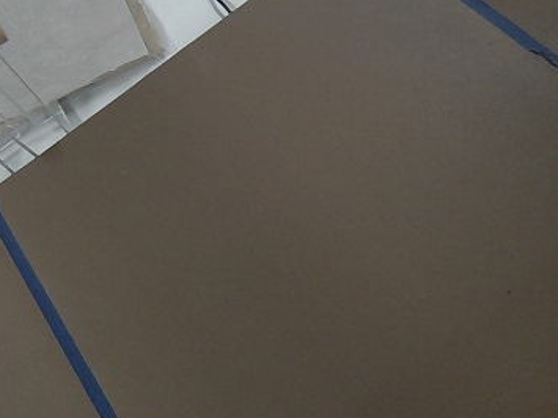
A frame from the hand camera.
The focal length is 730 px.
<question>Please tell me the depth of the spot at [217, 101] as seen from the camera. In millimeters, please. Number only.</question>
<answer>588</answer>
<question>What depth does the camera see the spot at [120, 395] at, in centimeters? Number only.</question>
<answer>50.2</answer>
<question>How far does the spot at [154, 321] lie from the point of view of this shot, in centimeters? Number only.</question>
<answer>52.0</answer>
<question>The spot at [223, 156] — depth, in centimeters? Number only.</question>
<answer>56.6</answer>
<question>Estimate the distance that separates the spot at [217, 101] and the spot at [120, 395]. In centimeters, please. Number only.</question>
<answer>24.0</answer>
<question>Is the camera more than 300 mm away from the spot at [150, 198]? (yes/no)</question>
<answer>yes</answer>
